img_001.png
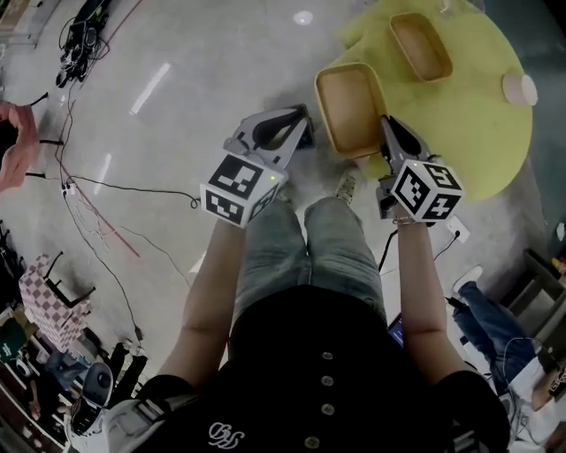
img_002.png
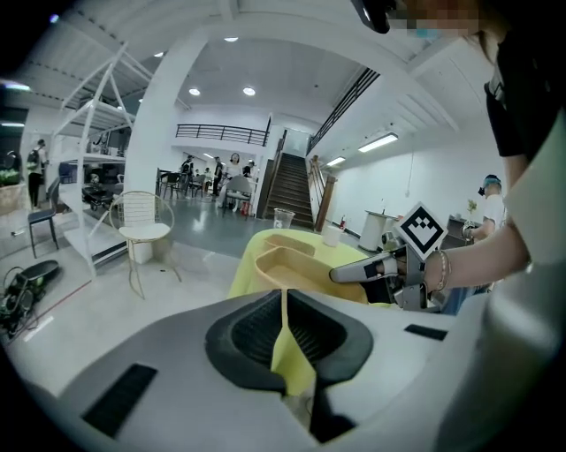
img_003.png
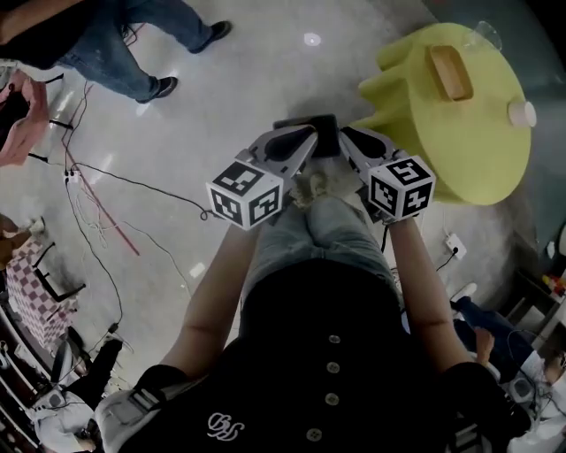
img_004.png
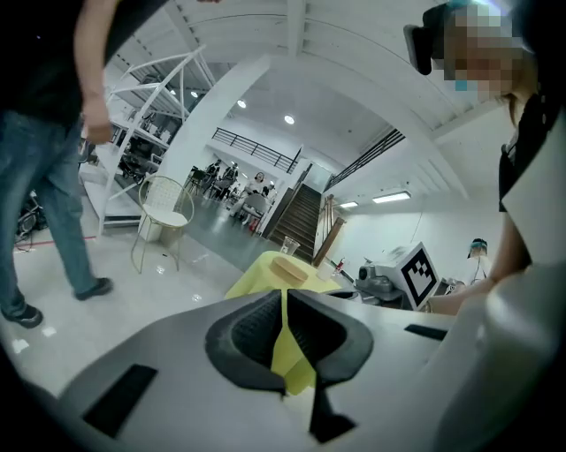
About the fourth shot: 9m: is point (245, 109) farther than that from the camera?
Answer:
no
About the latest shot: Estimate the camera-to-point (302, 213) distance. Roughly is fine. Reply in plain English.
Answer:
4.5m from the camera.
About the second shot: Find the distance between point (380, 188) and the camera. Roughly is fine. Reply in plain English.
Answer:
The camera is 2.7m from point (380, 188).
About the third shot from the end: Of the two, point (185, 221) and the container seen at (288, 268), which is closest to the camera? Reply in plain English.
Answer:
It's the container seen at (288, 268).
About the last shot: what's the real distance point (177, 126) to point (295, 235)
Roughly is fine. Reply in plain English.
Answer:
Approximately 7.3m.
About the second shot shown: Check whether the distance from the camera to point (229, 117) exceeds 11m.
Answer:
no
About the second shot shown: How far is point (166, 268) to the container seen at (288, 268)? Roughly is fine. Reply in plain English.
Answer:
Somewhere around 1.5m.
